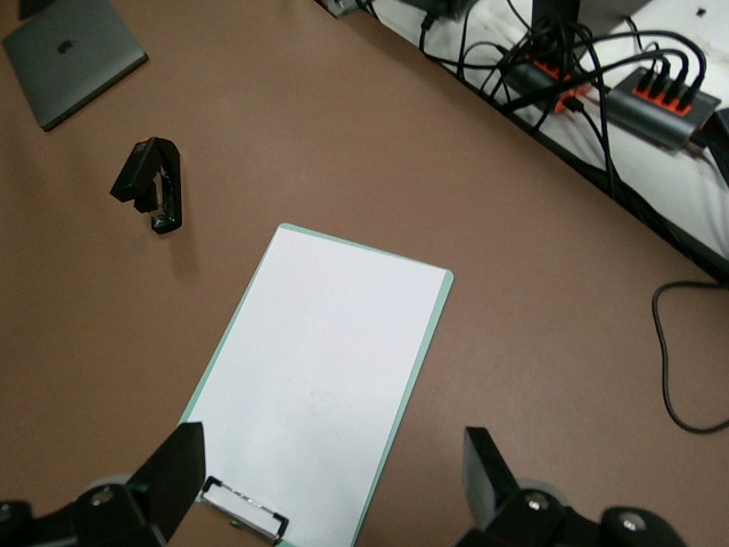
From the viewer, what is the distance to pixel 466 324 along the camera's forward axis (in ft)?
1.448

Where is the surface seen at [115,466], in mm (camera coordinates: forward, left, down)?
(472, 272, 207)

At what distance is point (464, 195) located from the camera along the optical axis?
49.7cm

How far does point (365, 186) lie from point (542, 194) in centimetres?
20.2

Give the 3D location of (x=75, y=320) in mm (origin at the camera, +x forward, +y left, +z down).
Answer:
(562, 375, 58)

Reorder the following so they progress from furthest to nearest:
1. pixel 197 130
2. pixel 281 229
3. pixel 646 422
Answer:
pixel 197 130, pixel 281 229, pixel 646 422

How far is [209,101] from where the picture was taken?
66.0 centimetres

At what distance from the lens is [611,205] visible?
45.1 centimetres

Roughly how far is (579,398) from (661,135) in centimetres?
29.1

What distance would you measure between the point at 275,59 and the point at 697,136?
0.555 m

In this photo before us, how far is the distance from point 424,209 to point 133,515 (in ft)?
1.442

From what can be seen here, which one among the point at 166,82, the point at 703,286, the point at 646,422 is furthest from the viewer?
the point at 166,82

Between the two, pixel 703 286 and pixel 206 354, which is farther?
pixel 206 354

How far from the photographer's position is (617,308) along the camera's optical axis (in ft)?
1.356

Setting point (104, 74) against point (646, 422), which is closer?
point (646, 422)

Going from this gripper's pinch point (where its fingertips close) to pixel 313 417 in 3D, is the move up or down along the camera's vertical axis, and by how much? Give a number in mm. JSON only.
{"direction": "down", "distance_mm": 82}

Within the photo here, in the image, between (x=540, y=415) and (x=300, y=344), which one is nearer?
(x=540, y=415)

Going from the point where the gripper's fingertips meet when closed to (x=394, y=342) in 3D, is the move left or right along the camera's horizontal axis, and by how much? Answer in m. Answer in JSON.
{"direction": "right", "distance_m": 0.039}

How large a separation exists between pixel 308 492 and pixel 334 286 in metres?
0.208

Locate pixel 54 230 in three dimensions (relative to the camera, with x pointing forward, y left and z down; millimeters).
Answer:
(635, 455, -65)

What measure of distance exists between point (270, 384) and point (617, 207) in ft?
1.325

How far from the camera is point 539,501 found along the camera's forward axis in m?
0.103

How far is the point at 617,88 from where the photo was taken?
0.477 m

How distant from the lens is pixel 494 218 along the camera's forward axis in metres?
0.478

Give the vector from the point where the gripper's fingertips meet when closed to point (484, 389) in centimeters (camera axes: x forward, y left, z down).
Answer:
(25.0, -12.1, 4.7)

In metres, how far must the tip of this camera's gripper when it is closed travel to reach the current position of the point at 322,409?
0.289

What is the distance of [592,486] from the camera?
364 mm
